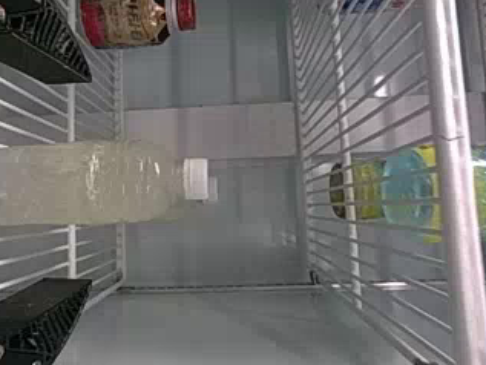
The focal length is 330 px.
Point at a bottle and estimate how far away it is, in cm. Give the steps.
Position in the image: (126, 22)
Edge pixels: (83, 23), (195, 23)
Size in pixels = 195 - 83 = 112 px
Real size ~ 12.7 cm
Distance from the camera = focal length * real size / size in pixels = 330 * 12.7 / 112 = 37.4 cm
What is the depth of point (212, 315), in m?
0.369
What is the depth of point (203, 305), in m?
0.401
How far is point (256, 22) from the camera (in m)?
0.541
